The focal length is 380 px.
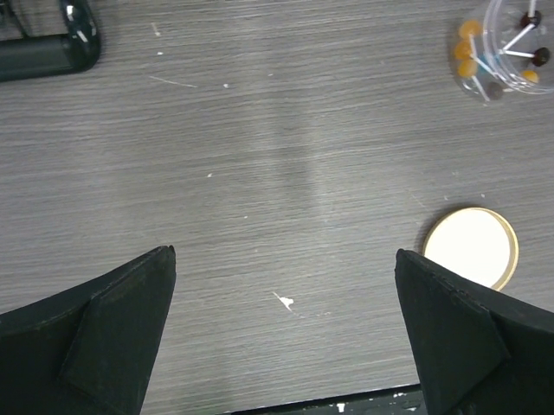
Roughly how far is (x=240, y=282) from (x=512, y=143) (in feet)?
0.88

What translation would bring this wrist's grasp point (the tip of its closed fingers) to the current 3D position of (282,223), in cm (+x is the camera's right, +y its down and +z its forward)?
(0.2, -0.5, 17.0)

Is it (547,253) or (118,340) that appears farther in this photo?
(547,253)

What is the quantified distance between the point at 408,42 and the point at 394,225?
0.15 m

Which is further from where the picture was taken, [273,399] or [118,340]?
[273,399]

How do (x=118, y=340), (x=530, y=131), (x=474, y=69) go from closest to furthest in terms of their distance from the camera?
(x=118, y=340) < (x=474, y=69) < (x=530, y=131)

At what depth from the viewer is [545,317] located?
7.5 centimetres

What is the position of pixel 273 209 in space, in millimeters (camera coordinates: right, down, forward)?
(-3, 2, 317)

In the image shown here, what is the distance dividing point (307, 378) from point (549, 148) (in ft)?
0.98

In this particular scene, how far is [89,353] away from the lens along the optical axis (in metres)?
0.09

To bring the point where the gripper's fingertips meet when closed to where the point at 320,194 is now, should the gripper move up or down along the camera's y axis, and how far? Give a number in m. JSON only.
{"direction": "up", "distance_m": 0.030}

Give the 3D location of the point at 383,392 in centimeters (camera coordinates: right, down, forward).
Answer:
(10.1, 17.4, 34.6)

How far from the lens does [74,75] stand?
295 mm

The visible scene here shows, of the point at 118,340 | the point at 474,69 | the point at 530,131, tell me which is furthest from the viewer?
the point at 530,131

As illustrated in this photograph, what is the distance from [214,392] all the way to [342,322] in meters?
0.13

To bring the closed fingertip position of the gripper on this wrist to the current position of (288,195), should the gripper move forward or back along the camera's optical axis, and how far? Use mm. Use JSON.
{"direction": "forward", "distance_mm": 167}

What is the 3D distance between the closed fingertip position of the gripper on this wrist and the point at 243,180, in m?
0.17

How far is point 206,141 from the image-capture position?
12.06 inches

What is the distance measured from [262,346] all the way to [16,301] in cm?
21.1

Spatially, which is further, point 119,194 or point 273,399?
point 273,399

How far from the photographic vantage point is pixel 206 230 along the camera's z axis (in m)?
0.32

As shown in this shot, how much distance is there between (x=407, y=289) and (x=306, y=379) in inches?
9.74

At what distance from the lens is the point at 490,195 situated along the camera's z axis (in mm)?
324

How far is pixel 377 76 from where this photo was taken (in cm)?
30.5

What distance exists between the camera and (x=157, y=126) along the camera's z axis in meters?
0.30

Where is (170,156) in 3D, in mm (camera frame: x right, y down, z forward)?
(-86, -41, 307)

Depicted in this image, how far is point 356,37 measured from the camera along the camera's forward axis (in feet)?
0.98
